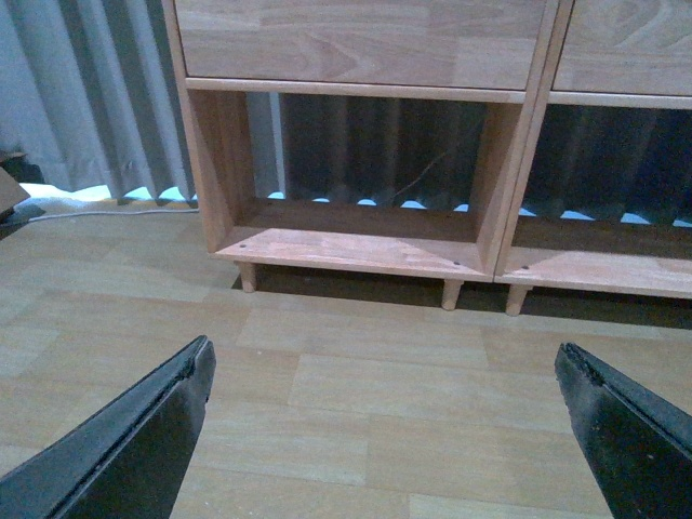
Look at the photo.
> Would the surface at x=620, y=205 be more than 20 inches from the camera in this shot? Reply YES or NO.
YES
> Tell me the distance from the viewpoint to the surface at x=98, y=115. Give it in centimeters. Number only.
119
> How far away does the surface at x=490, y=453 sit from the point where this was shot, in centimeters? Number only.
66
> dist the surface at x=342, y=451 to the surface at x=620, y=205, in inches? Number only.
37
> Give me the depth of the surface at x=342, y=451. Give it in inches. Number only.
26
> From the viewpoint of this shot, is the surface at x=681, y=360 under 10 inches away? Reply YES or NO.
NO
